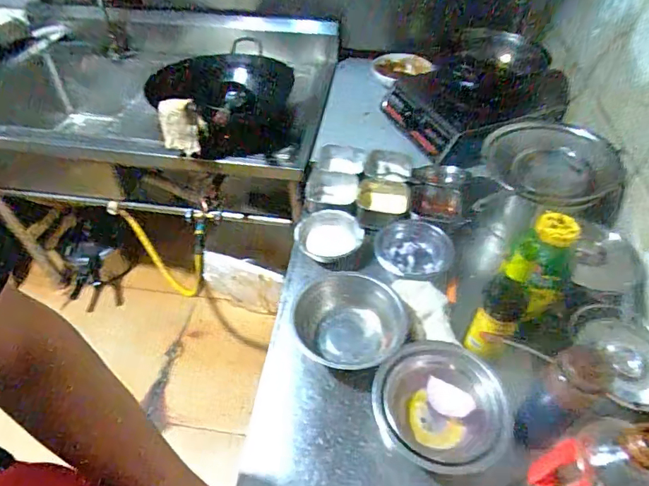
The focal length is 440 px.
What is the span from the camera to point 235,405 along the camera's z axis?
1.676 meters

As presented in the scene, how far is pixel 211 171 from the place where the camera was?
3.951 feet

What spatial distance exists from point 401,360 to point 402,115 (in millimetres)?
785

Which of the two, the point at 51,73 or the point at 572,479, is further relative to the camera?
the point at 51,73

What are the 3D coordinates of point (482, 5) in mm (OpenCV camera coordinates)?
(401, -601, 1112)

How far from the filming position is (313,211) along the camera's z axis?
3.113 ft

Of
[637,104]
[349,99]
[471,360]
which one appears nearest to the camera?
[471,360]

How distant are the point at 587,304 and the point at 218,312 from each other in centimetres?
153.0

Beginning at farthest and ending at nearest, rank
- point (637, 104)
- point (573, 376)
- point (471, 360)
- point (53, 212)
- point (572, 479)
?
point (53, 212) > point (637, 104) > point (471, 360) > point (573, 376) > point (572, 479)

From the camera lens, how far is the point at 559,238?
610 mm

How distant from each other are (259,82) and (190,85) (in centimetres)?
30.4

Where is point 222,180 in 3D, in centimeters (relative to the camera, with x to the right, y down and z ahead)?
(-28.5, -17.3, 124.0)

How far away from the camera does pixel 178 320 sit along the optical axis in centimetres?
198.7

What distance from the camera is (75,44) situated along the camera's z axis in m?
1.869

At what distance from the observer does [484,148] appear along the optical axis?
98.8 cm

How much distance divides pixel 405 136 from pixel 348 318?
62.9 centimetres

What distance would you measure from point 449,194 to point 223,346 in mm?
1164

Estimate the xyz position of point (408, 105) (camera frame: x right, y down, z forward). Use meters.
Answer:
(0.233, -0.382, 1.223)

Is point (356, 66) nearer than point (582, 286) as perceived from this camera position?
No

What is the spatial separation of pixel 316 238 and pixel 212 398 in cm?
104.8

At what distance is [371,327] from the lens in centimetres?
77.9

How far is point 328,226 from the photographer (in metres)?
0.940

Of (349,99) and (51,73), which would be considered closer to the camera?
(349,99)
